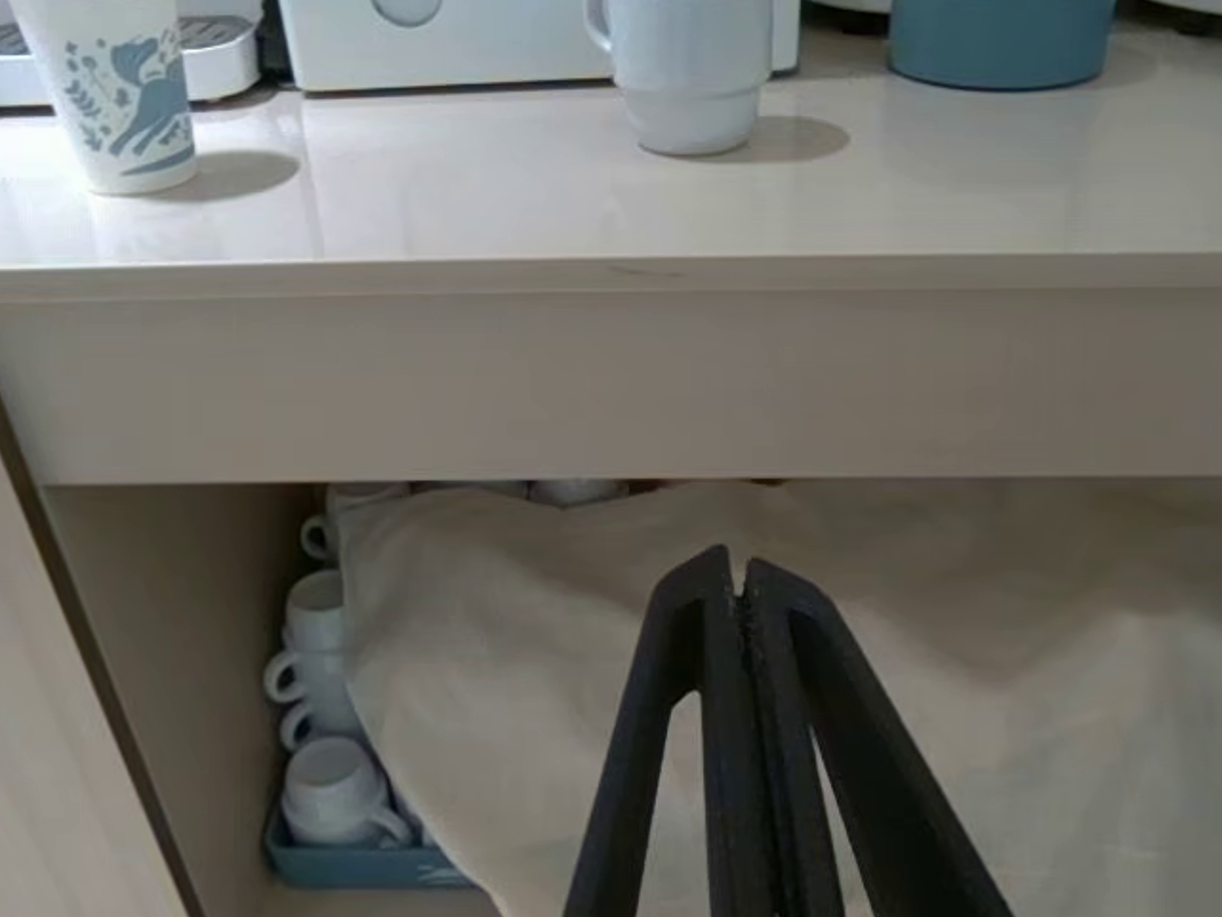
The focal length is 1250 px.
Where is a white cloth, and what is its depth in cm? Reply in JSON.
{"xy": [1150, 641], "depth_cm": 75.8}
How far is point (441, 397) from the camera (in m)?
0.549
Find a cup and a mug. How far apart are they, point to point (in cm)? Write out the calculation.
Cup: at (675, 8), depth ≈ 55.3 cm
Mug: at (336, 794), depth ≈ 86.5 cm
Offset across the image ≈ 44.8 cm
Depth offset = 86.5 - 55.3 = 31.2 cm
Distance = √(offset across the image² + depth offset²) = √(44.8² + 31.2²) = 54.6 cm
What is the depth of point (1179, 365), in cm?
52.6
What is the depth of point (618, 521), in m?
0.868
